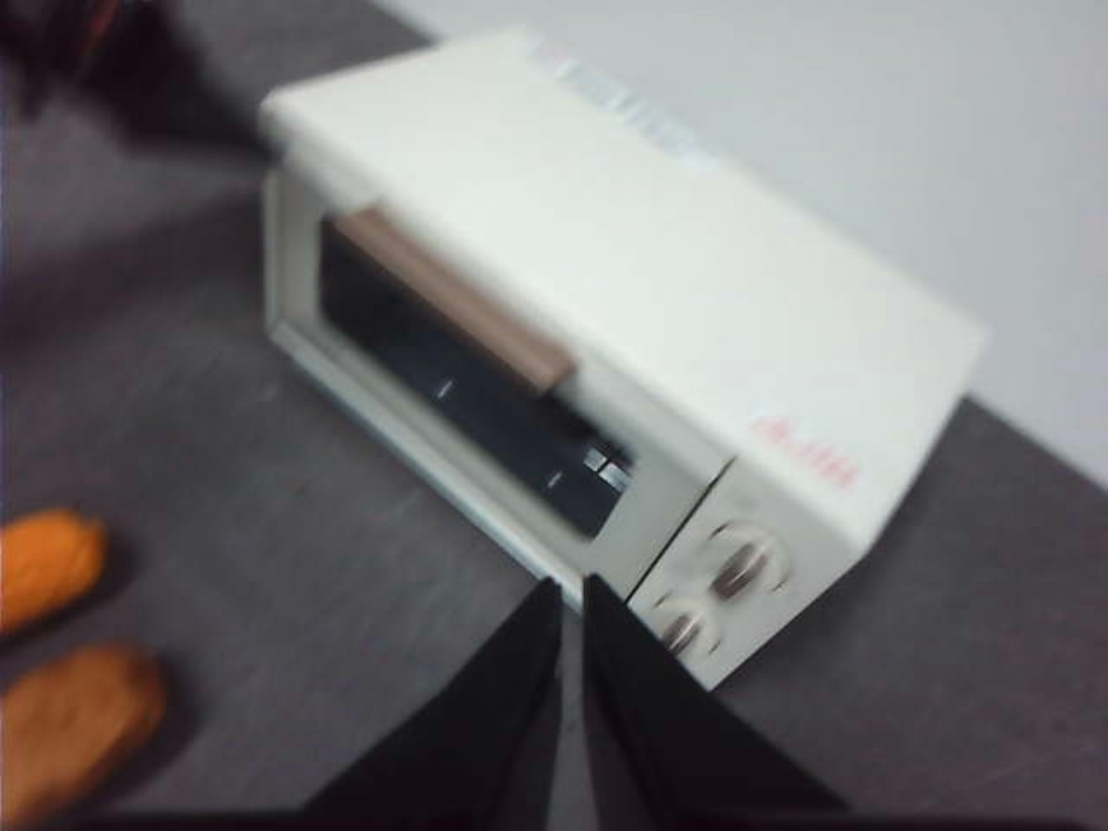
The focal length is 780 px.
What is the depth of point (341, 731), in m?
0.41
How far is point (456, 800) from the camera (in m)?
0.07
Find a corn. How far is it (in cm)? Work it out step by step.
Position in the image: (44, 561)
Edges: (54, 509), (54, 610)
Size in the image = 610 − 509 = 101 px
Actual size ≈ 5.0 cm
Depth = focal length × actual size ÷ size in the image = 780 × 5.0 ÷ 101 = 38.6 cm
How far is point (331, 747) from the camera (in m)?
0.40
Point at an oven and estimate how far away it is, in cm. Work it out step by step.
Position in the image: (658, 243)
Edges: (275, 139), (880, 529)
Size in the image = √((880 − 275)² + (529 − 139)²) = 720 px
Actual size ≈ 35.2 cm
Depth = focal length × actual size ÷ size in the image = 780 × 35.2 ÷ 720 = 38.1 cm
